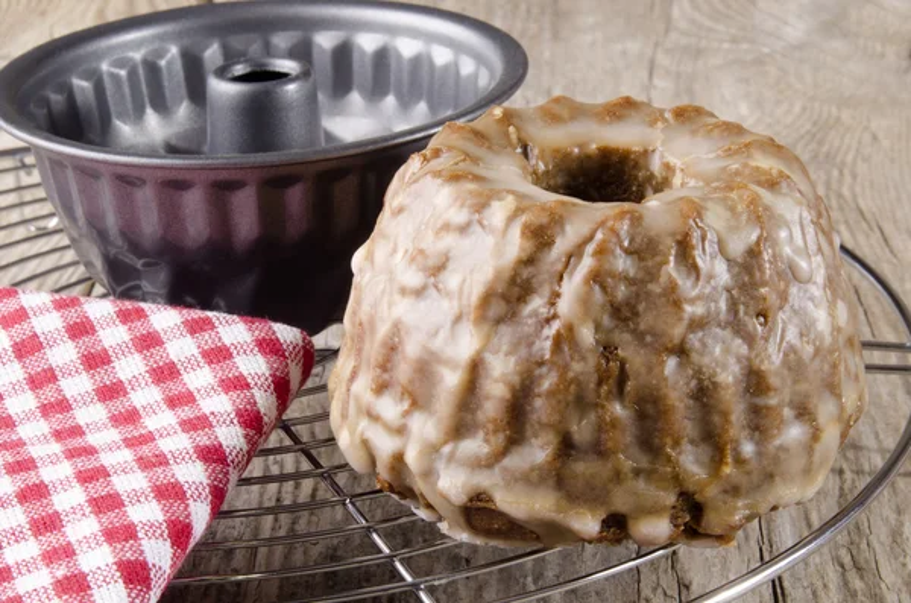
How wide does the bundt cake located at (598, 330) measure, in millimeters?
160

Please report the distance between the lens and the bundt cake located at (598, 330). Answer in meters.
0.578

